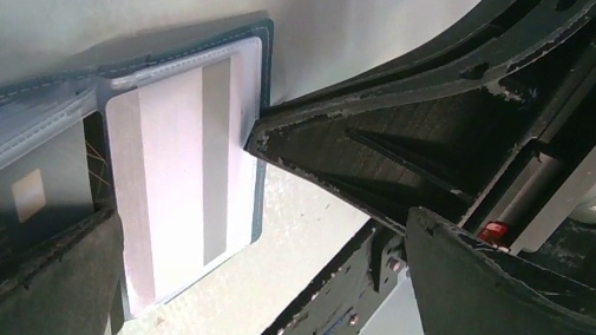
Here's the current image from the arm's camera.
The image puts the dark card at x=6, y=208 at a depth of 4 in.
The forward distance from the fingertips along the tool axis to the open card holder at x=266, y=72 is 3 in.
